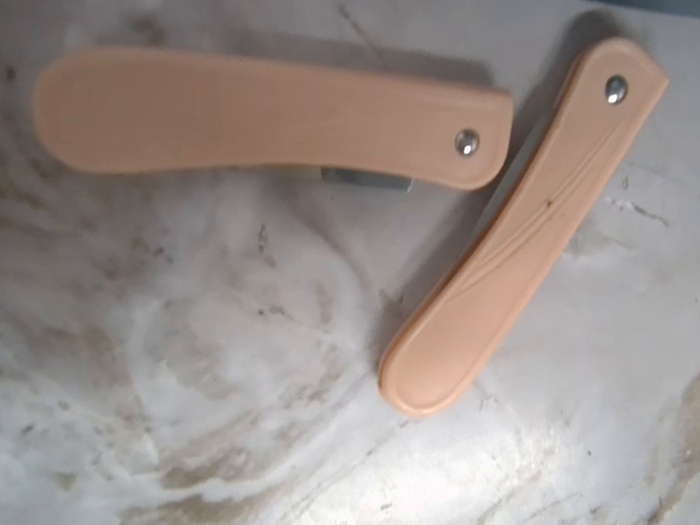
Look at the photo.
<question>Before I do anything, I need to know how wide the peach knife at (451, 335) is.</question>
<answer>2.1 cm</answer>
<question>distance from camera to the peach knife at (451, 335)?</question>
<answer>12.5 cm</answer>
